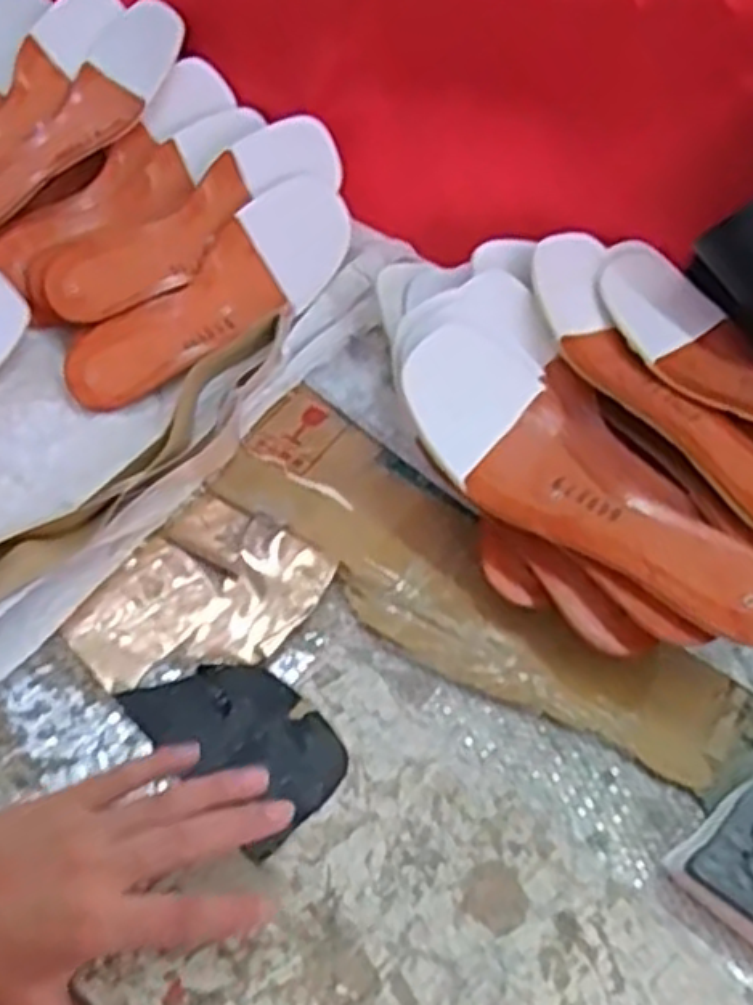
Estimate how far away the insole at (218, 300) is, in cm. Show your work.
Edges: (80, 406), (343, 200)
Actual size ≈ 23.1 cm
Size in pixels = sqrt((343 - 80)^2 + (406 - 200)^2) = 334 px
Focal length ≈ 980 px
Distance from the camera = focal length * actual size / size in pixels = 980 * 23.1 / 334 = 67.8 cm
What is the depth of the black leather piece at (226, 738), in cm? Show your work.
Edges: (125, 691), (269, 856)
Actual size ≈ 11.5 cm
Size in pixels = sqrt((269 - 125)^2 + (856 - 691)^2) = 219 px
Distance from the camera = focal length * actual size / size in pixels = 980 * 11.5 / 219 = 51.5 cm
